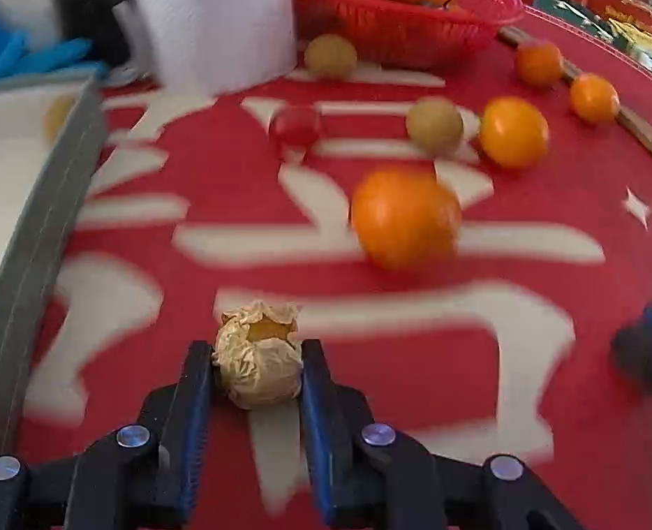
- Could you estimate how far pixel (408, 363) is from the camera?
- 136 mm.
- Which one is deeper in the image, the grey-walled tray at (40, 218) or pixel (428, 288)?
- Pixel (428, 288).
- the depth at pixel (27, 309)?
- 115 mm.
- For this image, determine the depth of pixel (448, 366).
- 137 mm.
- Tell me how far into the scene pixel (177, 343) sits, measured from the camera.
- 130 mm.
